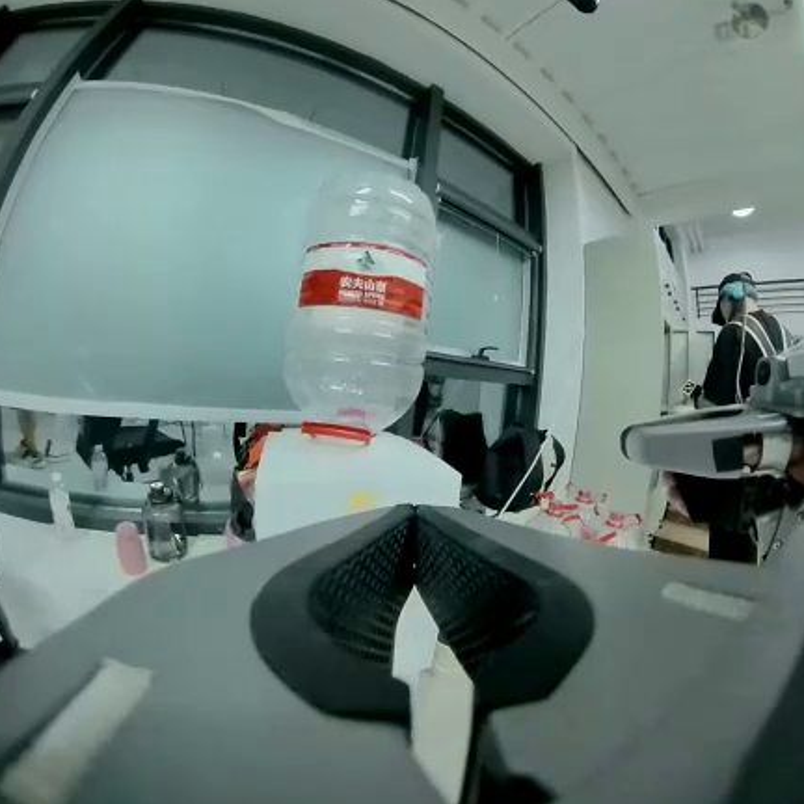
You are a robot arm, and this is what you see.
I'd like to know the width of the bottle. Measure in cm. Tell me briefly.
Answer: The bottle: about 19.1 cm.
